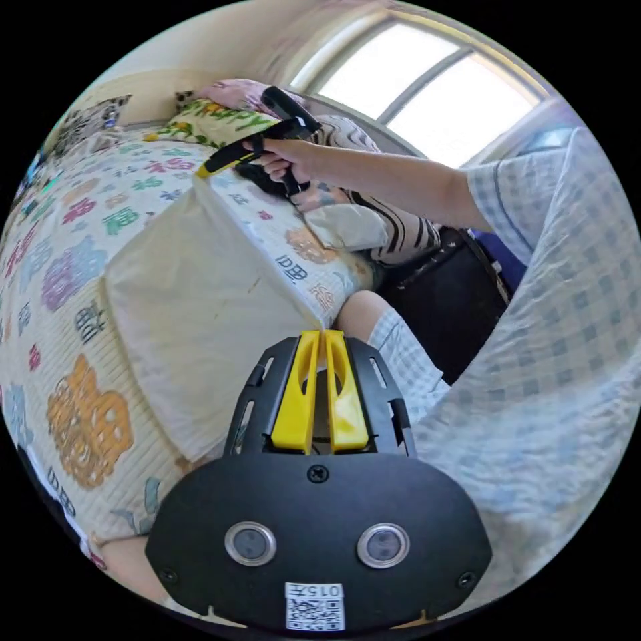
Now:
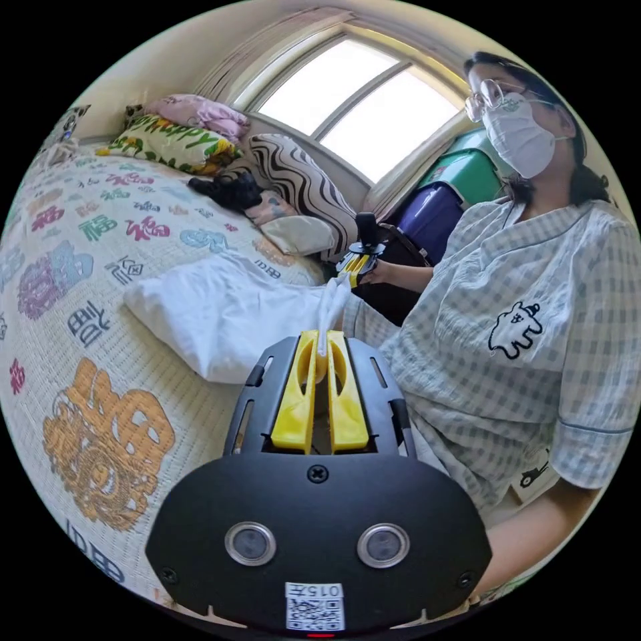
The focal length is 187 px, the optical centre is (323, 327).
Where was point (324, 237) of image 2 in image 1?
[374, 231]
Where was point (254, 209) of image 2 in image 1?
[300, 195]
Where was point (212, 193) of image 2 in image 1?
[256, 177]
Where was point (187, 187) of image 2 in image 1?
[231, 171]
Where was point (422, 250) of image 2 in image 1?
[496, 264]
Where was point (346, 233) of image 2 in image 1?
[404, 229]
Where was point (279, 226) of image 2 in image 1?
[325, 215]
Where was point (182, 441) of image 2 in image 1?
[138, 443]
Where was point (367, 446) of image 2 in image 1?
on the gripper
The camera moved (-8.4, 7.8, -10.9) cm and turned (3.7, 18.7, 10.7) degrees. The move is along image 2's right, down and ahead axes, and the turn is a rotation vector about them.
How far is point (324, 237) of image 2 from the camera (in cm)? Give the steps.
Same point in image 1: (374, 231)
Lens distortion: too large to triangulate
Depth ≈ 73.4 cm
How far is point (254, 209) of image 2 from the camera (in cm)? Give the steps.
Same point in image 1: (300, 195)
Lens distortion: too large to triangulate
Depth ≈ 70.4 cm
